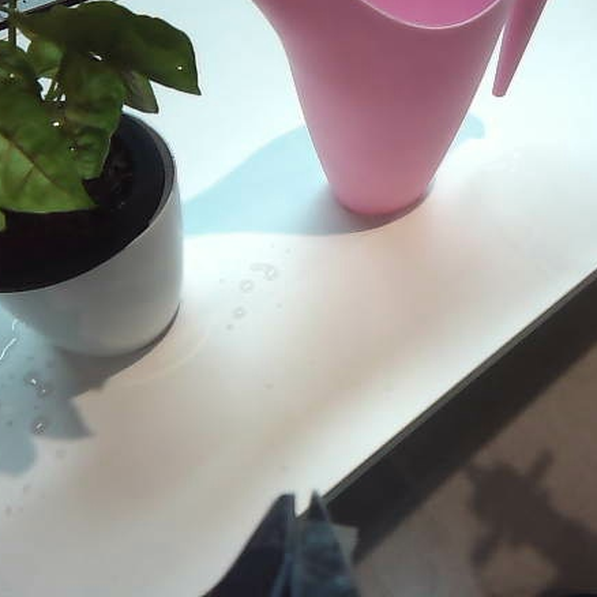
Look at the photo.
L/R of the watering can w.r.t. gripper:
Right.
